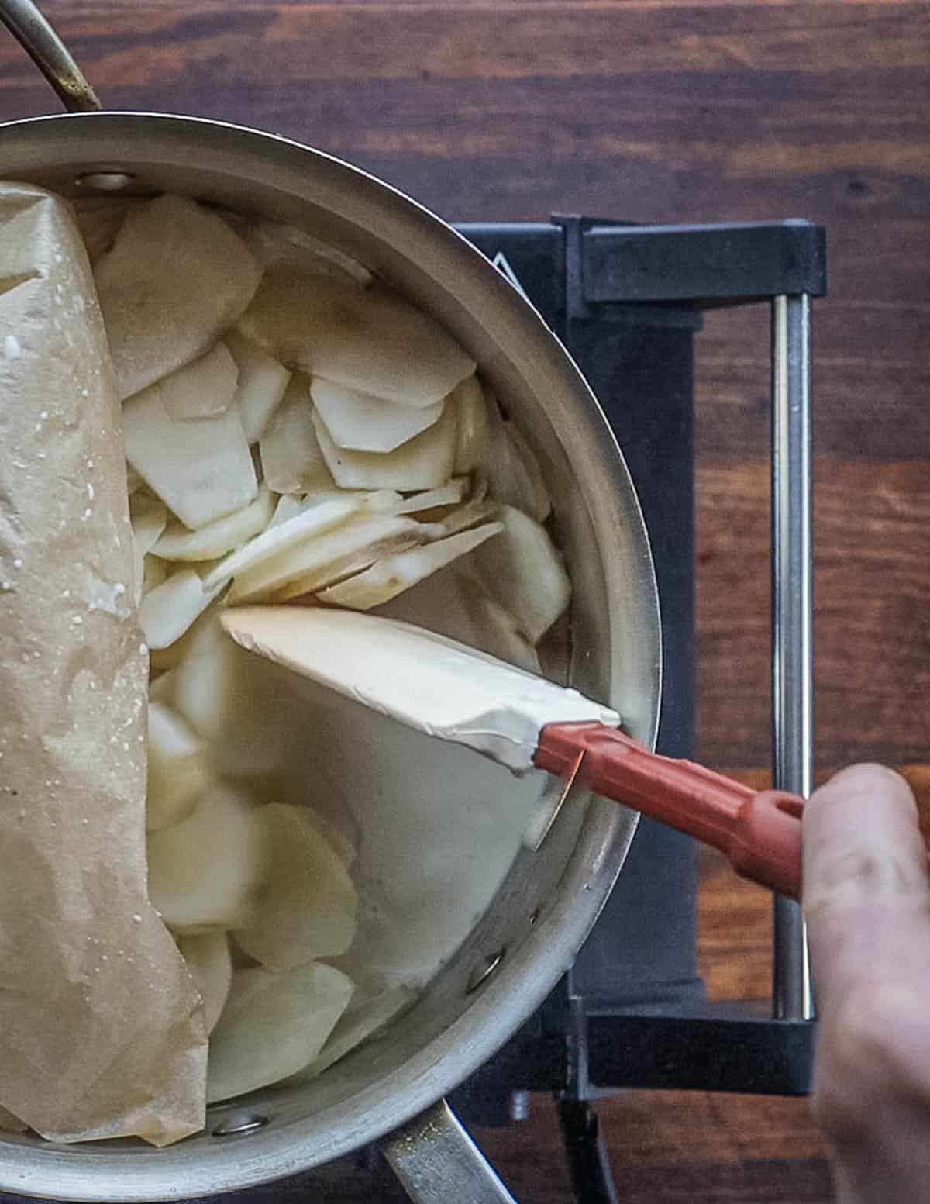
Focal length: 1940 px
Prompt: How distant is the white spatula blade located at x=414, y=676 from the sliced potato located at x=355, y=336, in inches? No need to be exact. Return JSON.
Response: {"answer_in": 4}

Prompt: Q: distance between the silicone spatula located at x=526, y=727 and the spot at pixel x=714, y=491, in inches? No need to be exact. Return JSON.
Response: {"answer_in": 8}

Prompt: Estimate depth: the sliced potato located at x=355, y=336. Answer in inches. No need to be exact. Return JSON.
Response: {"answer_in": 21}

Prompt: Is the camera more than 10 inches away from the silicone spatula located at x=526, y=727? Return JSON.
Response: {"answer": true}

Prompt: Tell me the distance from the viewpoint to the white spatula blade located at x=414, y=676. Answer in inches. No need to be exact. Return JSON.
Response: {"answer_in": 19}

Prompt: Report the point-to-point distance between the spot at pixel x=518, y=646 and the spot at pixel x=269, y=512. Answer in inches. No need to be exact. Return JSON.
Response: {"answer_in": 3}

